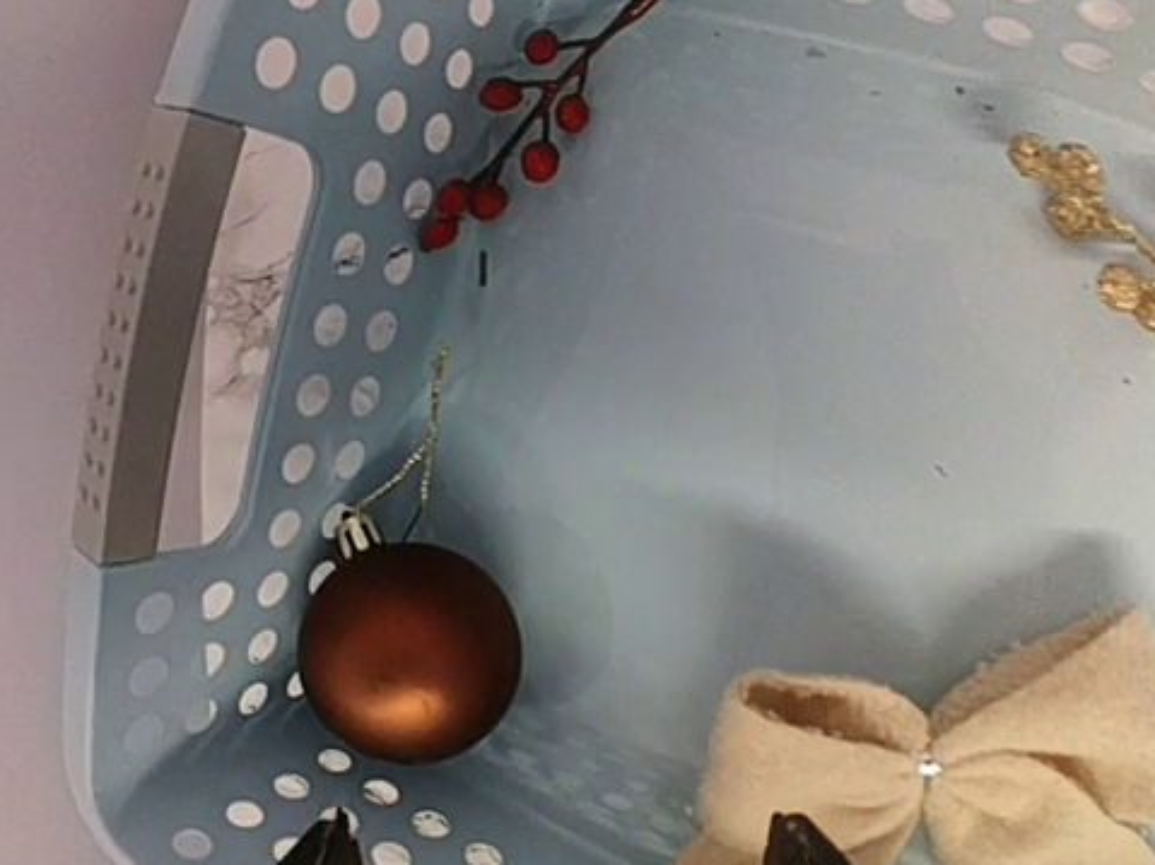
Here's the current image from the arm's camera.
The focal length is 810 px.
**Question:** Which side is the blue basket at (x=796, y=408) on compared to the brown ornament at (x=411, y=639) in the image, right or left?
**Answer:** right

**Question:** For grasp planning: is the width of the brown ornament more than 1 inch?
**Answer:** yep

**Question:** What vertical direction in the picture is the brown ornament from the blue basket at (x=796, y=408), up or down?
**Answer:** down

